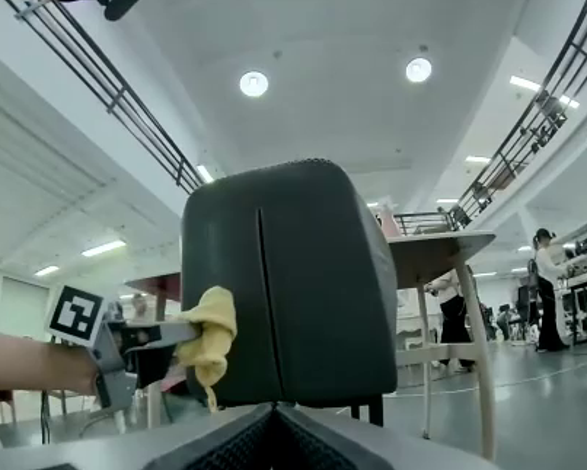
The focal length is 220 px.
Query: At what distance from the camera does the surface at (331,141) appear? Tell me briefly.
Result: The estimated depth of the surface at (331,141) from the camera is 660.6 cm.
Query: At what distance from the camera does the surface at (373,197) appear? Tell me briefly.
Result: The estimated depth of the surface at (373,197) from the camera is 889.3 cm.
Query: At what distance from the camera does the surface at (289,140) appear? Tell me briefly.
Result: The estimated depth of the surface at (289,140) from the camera is 644.7 cm.
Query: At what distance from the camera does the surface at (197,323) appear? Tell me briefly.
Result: The estimated depth of the surface at (197,323) from the camera is 27.3 cm.
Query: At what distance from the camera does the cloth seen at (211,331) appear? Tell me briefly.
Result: The estimated depth of the cloth seen at (211,331) from the camera is 27.2 cm.
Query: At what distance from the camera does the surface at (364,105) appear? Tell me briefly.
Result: The estimated depth of the surface at (364,105) from the camera is 558.2 cm.
